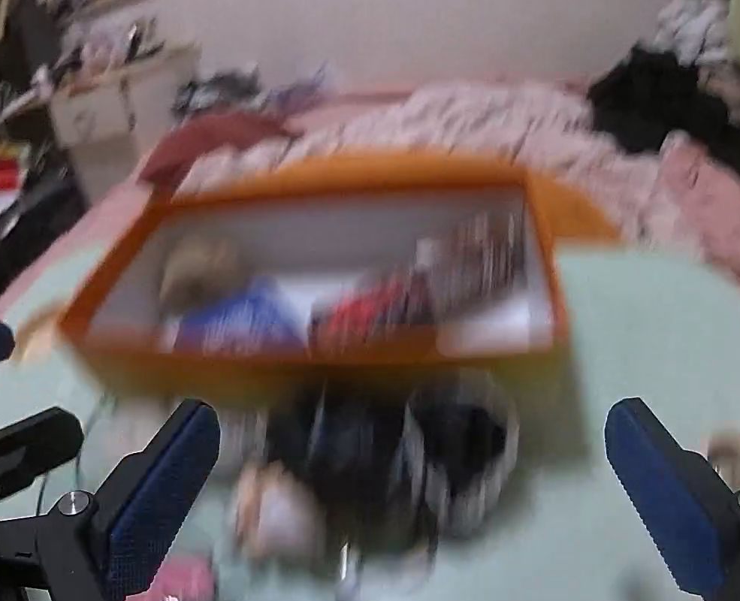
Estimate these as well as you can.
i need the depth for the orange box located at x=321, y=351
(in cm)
around 16.0 centimetres
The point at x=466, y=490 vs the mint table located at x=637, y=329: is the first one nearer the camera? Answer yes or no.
yes
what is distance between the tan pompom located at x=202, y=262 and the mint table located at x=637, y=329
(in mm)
around 253 millimetres
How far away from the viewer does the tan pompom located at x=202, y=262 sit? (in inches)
around 10.4 inches
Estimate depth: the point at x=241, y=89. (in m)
around 1.344 metres
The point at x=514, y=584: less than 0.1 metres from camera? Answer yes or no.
no
